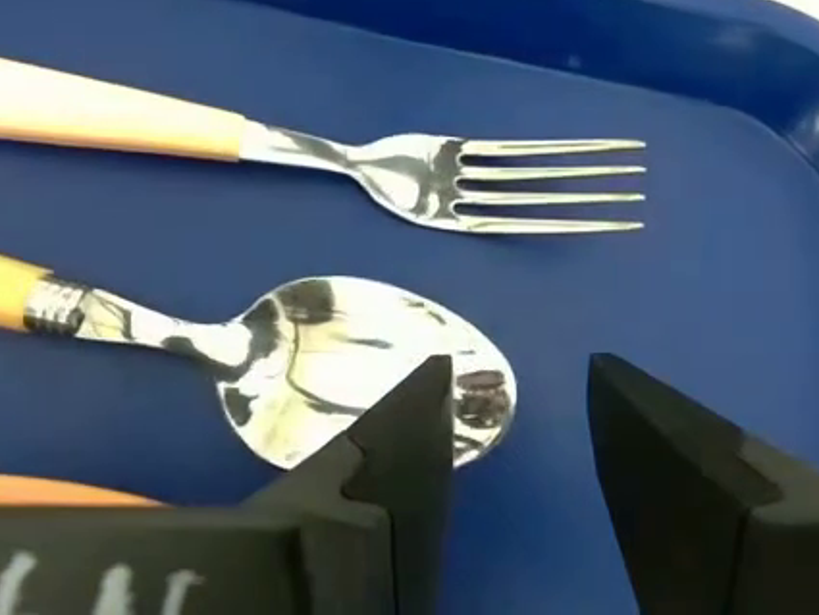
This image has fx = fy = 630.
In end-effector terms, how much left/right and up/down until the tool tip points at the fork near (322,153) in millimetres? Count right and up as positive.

(-41, 31)

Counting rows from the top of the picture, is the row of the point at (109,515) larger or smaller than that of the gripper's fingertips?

larger

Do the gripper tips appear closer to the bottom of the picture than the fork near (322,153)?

yes

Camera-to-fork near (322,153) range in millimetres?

143

